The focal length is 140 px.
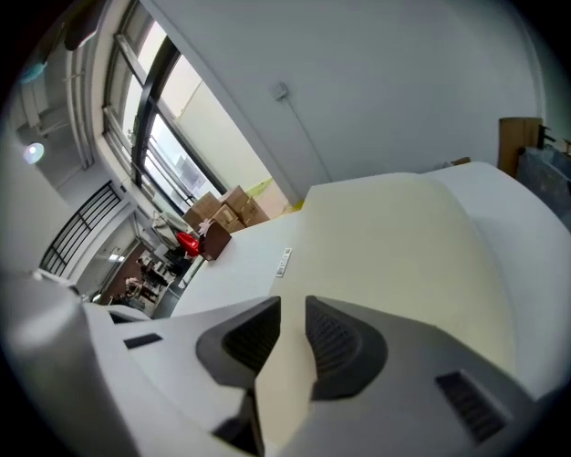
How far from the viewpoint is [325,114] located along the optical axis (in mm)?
625

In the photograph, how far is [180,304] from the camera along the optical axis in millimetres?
503

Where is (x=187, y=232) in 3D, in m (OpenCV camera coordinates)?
(-2.212, 0.082, 2.761)

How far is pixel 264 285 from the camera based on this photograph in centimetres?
32.8

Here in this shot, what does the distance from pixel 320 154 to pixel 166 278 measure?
4366mm

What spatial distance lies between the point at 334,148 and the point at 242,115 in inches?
25.21

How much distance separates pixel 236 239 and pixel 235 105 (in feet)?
2.846

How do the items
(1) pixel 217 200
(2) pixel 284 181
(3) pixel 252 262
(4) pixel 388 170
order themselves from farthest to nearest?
(1) pixel 217 200
(2) pixel 284 181
(4) pixel 388 170
(3) pixel 252 262

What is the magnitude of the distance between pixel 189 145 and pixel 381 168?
203.2cm

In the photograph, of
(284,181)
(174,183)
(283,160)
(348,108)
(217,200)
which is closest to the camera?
(348,108)

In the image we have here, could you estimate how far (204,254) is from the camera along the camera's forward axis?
0.600m

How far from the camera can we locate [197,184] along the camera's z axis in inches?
71.93

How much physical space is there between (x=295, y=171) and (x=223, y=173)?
43.25 inches

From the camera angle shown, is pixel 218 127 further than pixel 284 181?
Yes

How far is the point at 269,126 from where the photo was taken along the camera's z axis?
30.17 inches

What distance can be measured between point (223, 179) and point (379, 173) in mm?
1706

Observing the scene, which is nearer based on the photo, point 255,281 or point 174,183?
point 255,281

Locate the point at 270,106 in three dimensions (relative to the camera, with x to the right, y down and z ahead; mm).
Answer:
(-97, -740, 673)

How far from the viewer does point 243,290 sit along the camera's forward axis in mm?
352

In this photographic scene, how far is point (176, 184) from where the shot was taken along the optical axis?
1941 millimetres

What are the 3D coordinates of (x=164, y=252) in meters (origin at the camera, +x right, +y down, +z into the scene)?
(-3.050, 0.594, 2.840)

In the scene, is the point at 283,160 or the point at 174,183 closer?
the point at 283,160

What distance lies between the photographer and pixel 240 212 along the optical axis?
4.152 feet
